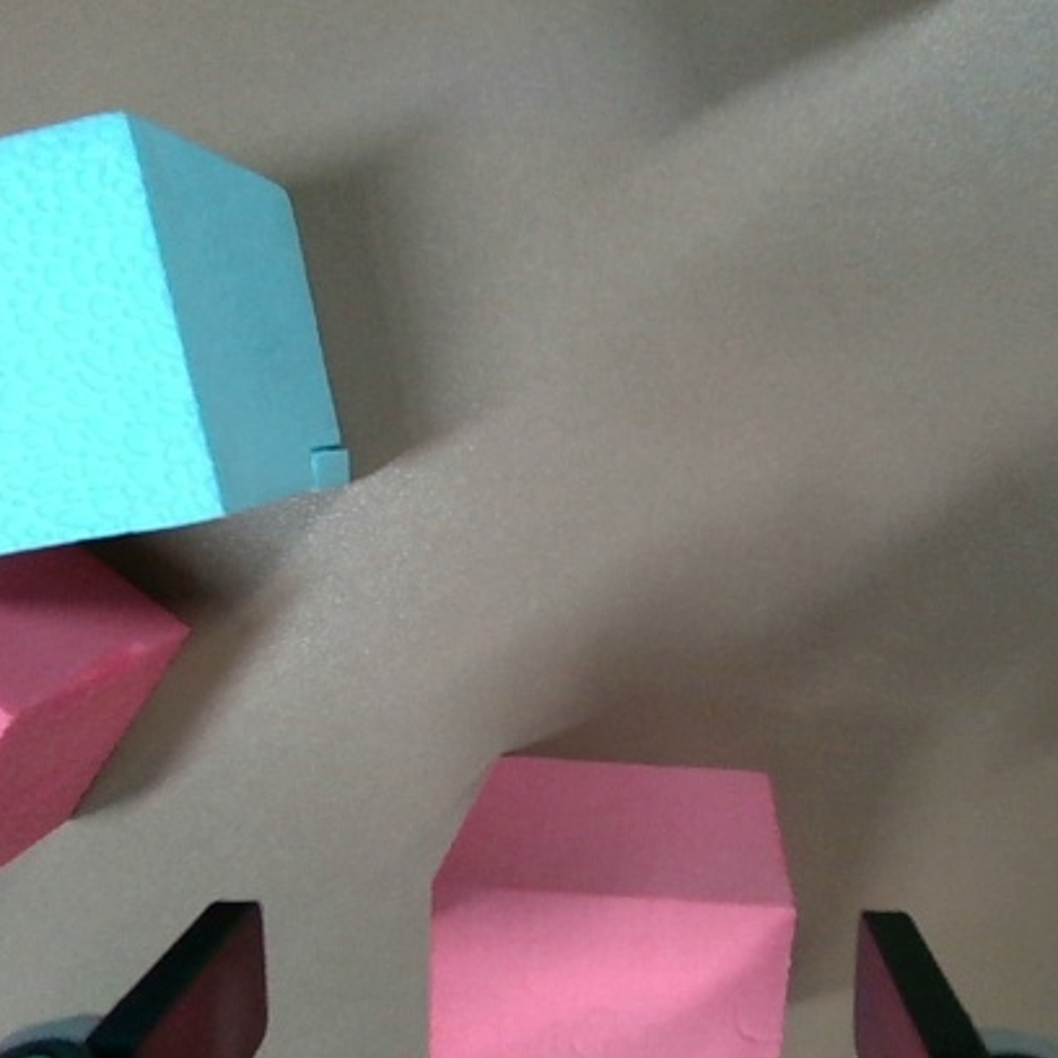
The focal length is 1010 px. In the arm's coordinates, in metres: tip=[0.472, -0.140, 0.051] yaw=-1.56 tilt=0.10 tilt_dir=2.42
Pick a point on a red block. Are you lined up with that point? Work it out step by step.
Red block: pixel (613, 976)
Spot straight below the gripper: (562, 960)
Error right in the picture ≈ 0.008 m
Error up in the picture ≈ -0.003 m
Picture right, in the arm's axes = (cos(yaw), sin(yaw)) = (cos(-1.56), sin(-1.56)) = (0.011, -1.000)
Picture up, in the arm's axes = (-sin(yaw), cos(yaw)) = (1.000, 0.011)
Move = error right × picture right + error up × picture up = 0.008 × (0.011, -1.000) + (-0.003) × (1.000, 0.011) = (-0.003, -0.008) m
New position = tip + move = (0.472, -0.140) + (-0.003, -0.008) = (0.469, -0.148) m
Distance to move = √((-0.003)² + (-0.008)²) = 0.009 m
Lined up (within 0.02 m)? 0.009 < 0.02, so yes
